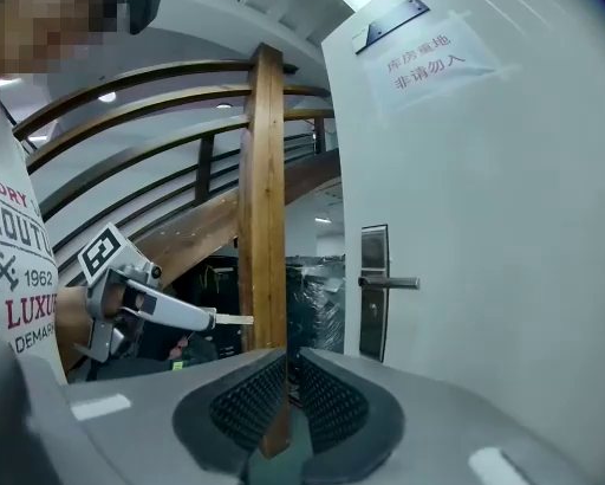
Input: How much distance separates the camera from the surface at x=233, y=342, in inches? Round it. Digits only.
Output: 44
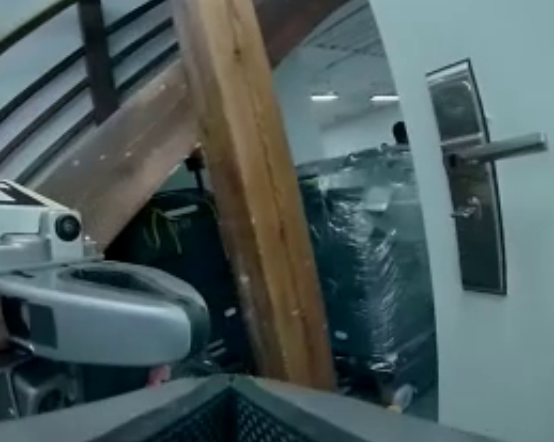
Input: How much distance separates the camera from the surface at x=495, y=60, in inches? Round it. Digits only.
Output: 15
